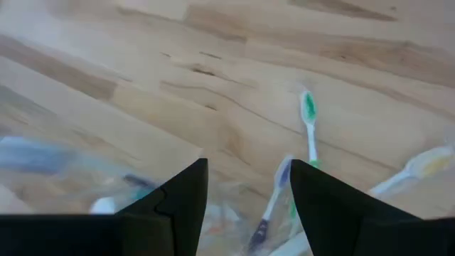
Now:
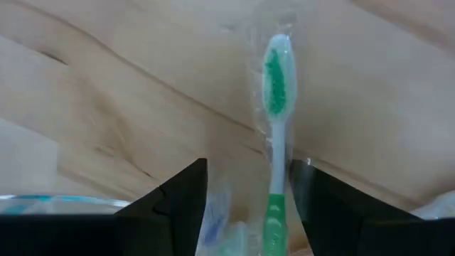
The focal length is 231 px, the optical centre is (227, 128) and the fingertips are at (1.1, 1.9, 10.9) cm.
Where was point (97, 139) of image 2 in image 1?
[222, 145]
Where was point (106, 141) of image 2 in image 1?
[228, 146]
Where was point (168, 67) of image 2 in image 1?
[263, 109]
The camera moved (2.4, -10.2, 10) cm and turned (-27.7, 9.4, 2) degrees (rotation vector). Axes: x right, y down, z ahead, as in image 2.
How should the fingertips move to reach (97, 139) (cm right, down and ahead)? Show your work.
Match in image 1: (222, 145)
Lens distortion: small
Without the rotation = (222, 145) rotated by (27.7, -9.4, -2) degrees = (179, 27)
Shift in y = 27 - 139 = -112 px
Pixels from centre = 27 - 128 = -101 px
Depth = (focal length * move down - pixels from centre * move ahead) / shift = (231 * (-10.2) - (-101) * 10) / (-112) = (-2356.2 - (-1010)) / (-112) = -1346.2 / (-112) = 12.0 cm
Right of the camera = (x - centre x) * depth / focal length = (97 - 227) * 12.0 / 231 = -6.8 cm
Down from the camera = (y - centre y) * depth / focal length = (139 - 128) * 12.0 / 231 = 0.6 cm
From the fingertips = (right, down, depth) - fingertips = (-6.8, 0.6, 12.0) - (1.1, 1.9, 10.9) = (-7.9, -1.3, 1.1) cm
Would closing now pinch that exact spot? no
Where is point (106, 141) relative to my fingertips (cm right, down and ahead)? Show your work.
Match in image 1: (228, 146)
Lens distortion: small
Without the rotation = (228, 146) rotated by (27.7, -9.4, -2) degrees = (186, 29)
Shift in y = 29 - 141 = -112 px
Pixels from centre = 29 - 128 = -99 px
Depth = (focal length * move down - pixels from centre * move ahead) / shift = (231 * (-10.2) - (-99) * 10) / (-112) = (-2356.2 - (-990)) / (-112) = -1366.2 / (-112) = 12.2 cm
Right of the camera = (x - centre x) * depth / focal length = (106 - 227) * 12.2 / 231 = -6.4 cm
Down from the camera = (y - centre y) * depth / focal length = (141 - 128) * 12.2 / 231 = 0.7 cm
From the fingertips = (right, down, depth) - fingertips = (-6.4, 0.7, 12.2) - (1.1, 1.9, 10.9) = (-7.5, -1.2, 1.3) cm
Would closing now pinch that exact spot? no
